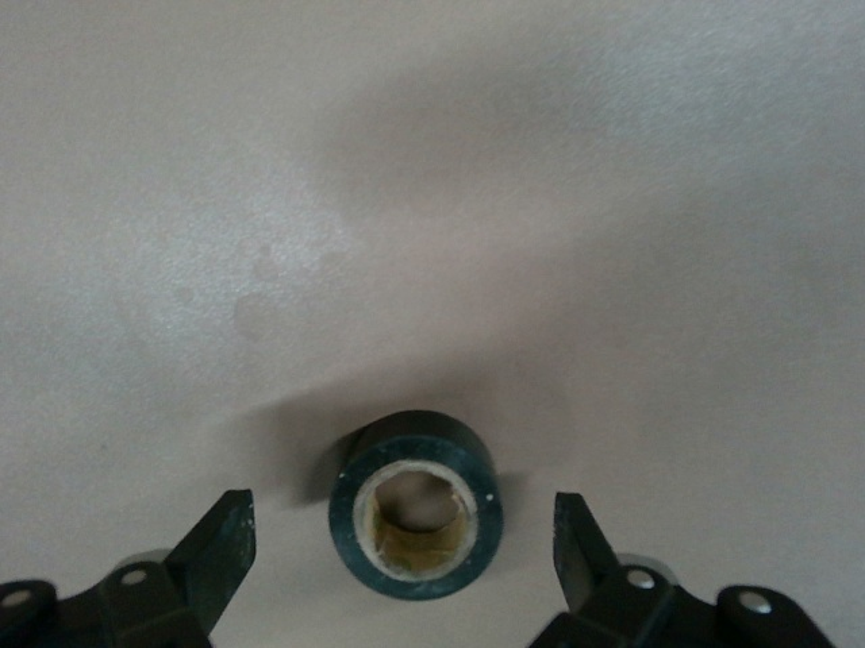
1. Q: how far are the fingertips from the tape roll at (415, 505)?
0.3in.
